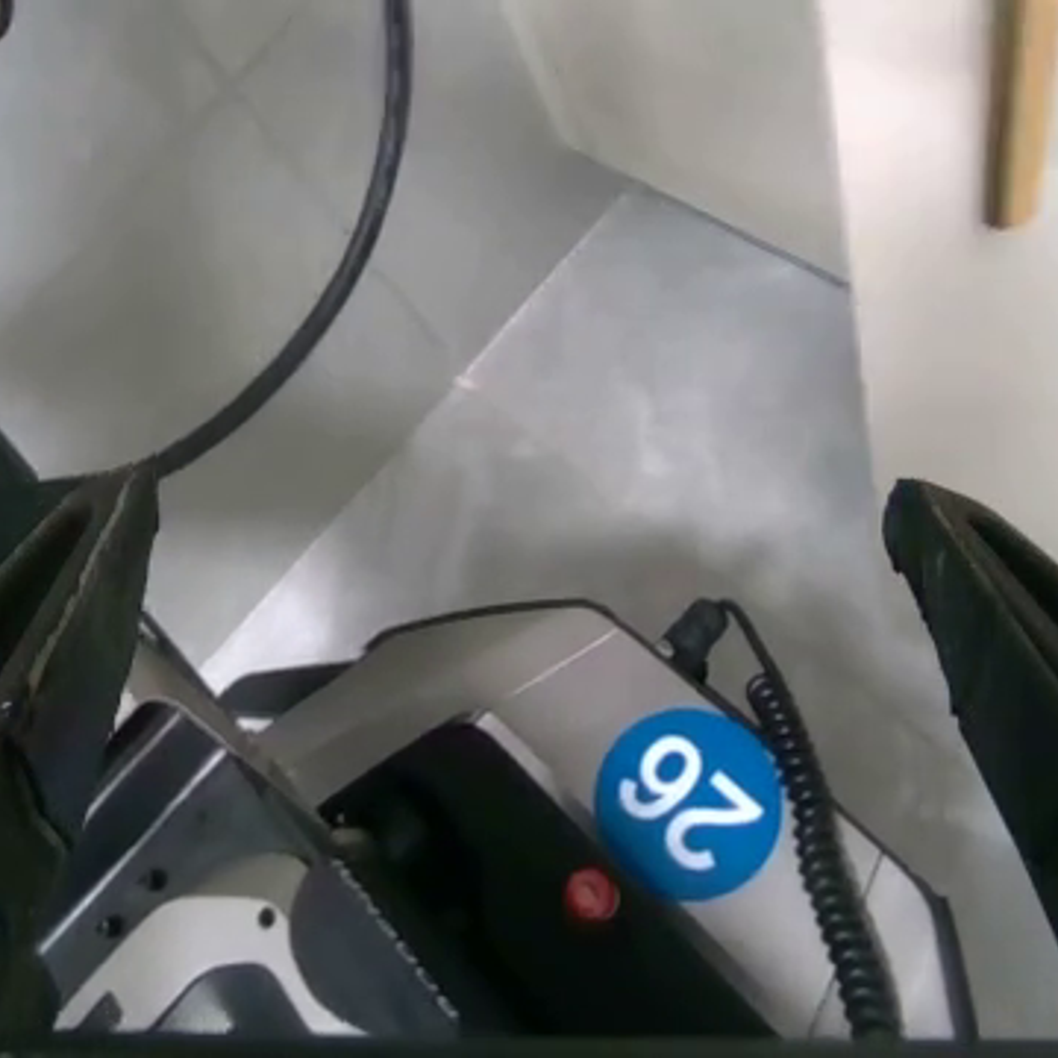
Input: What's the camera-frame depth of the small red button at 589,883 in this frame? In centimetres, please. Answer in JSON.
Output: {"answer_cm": 50.2}
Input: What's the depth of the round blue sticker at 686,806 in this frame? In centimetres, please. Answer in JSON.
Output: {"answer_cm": 49.7}
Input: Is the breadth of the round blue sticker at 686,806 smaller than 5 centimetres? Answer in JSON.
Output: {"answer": false}
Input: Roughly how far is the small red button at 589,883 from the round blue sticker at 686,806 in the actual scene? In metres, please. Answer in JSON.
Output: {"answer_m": 0.066}
